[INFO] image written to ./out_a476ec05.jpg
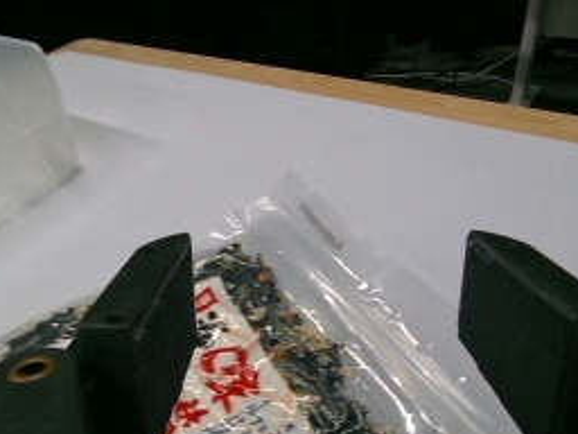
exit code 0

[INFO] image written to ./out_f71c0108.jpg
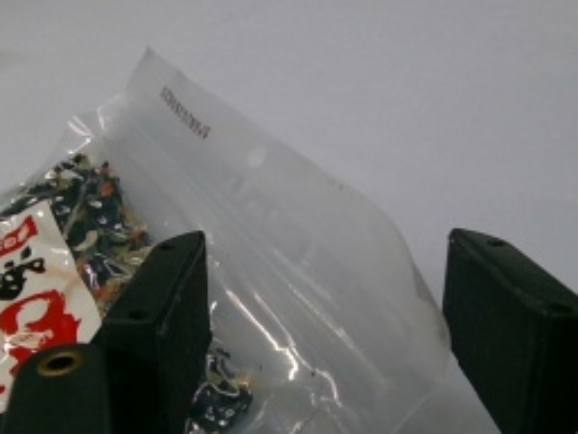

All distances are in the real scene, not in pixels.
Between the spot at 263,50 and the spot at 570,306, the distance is 0.210 m.
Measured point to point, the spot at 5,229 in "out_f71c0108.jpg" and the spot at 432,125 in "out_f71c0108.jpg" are 0.159 m apart.
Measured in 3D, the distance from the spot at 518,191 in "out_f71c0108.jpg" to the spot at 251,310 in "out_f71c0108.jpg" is 0.091 m.
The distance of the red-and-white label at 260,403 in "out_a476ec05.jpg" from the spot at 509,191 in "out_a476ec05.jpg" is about 0.202 m.
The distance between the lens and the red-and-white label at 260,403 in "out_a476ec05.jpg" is 0.189 m.
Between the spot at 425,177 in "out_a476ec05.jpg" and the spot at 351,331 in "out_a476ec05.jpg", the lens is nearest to the spot at 351,331 in "out_a476ec05.jpg".
